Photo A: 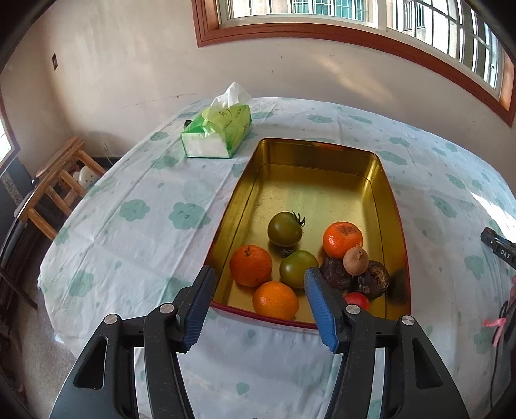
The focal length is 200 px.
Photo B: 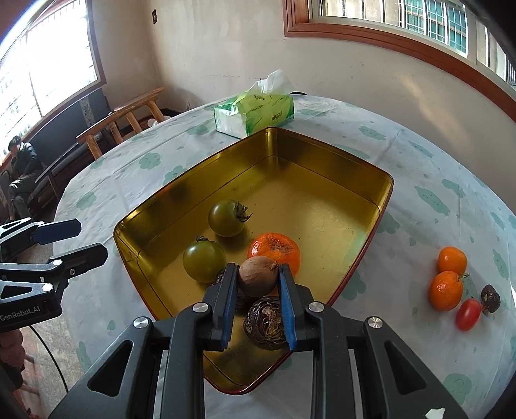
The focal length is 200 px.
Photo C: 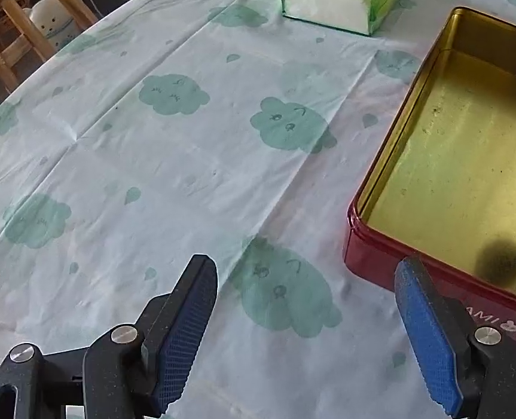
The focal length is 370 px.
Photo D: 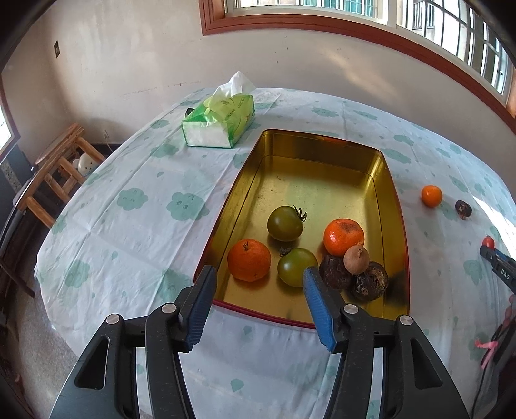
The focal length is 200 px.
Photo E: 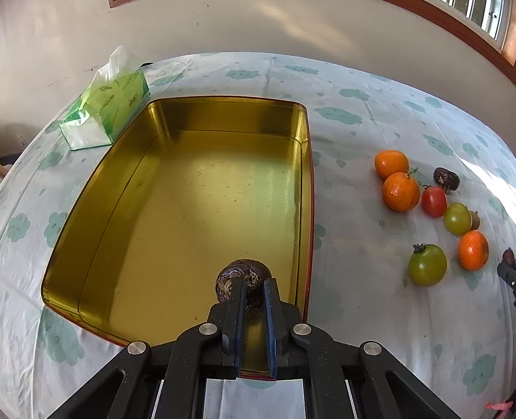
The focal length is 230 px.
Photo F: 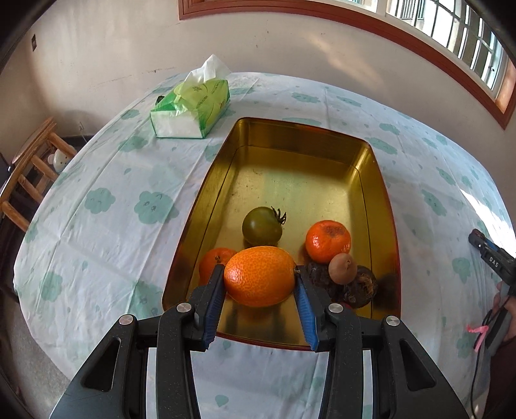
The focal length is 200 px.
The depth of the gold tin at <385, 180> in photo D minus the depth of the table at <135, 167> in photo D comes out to -97mm.
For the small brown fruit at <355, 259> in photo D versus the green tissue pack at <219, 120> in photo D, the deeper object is the green tissue pack.
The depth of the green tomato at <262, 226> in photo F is 170mm.
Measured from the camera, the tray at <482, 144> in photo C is 225mm away.
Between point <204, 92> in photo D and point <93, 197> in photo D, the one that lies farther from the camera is point <204, 92> in photo D.
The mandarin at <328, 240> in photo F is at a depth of 161mm.
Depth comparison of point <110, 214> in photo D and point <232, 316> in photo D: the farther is point <110, 214> in photo D.
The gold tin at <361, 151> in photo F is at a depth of 228mm.
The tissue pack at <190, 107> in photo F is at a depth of 244mm.
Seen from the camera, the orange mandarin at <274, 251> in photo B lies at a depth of 145mm.
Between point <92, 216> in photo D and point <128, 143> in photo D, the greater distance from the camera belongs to point <128, 143> in photo D.
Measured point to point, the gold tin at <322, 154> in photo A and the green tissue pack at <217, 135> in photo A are 170mm apart.
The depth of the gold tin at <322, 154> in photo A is 273mm.
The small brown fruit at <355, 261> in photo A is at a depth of 155mm.
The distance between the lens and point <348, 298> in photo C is 189mm.
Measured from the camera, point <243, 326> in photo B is 129mm away.
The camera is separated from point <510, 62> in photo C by 247mm.
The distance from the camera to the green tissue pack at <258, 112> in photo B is 301mm.
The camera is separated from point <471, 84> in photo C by 255mm.
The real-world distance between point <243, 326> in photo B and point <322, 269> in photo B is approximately 85mm.
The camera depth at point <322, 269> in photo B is 167mm.
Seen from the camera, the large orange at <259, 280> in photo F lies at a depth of 97mm.
